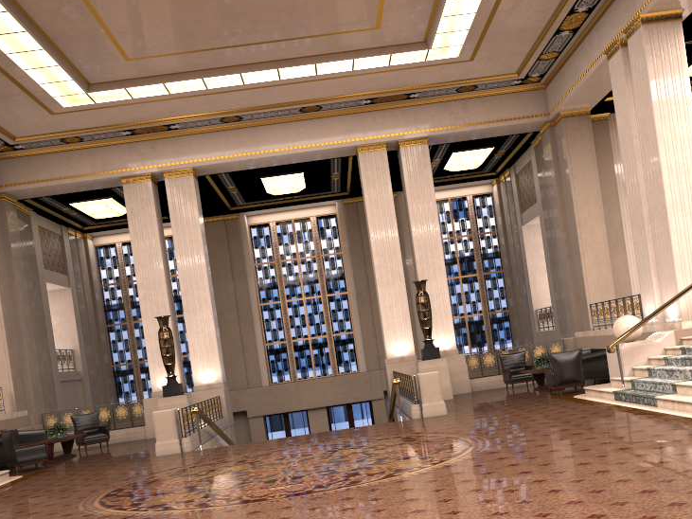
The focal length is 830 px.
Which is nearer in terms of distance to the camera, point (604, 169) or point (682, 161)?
point (682, 161)

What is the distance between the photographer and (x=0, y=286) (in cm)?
1984

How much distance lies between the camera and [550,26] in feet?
56.4

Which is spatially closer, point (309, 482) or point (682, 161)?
point (309, 482)

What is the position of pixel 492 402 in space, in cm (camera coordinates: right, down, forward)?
(287, 279, 1605)

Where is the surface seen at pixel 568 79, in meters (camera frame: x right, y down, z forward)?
(4.98, -4.00, 19.10)

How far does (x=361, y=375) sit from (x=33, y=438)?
36.9 feet

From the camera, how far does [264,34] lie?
16.1m

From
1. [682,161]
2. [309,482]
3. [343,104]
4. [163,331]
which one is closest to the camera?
[309,482]

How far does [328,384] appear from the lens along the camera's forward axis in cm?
2654

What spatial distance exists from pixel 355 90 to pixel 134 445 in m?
9.46

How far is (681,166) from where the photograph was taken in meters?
14.4

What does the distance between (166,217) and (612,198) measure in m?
13.9

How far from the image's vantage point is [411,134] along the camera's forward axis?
68.2 ft

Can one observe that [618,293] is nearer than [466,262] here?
Yes

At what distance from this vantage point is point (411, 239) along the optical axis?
21.0 m

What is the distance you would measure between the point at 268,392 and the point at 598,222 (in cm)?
1186

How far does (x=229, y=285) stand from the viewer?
27.2 metres

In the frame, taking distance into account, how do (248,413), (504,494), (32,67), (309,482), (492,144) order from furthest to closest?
(248,413), (492,144), (32,67), (309,482), (504,494)

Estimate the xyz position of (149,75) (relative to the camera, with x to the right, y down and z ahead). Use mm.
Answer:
(-3940, -3653, 17392)

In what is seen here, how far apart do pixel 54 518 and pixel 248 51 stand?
1050 cm

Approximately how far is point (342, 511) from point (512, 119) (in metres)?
15.5

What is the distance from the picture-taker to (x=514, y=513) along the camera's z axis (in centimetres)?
597
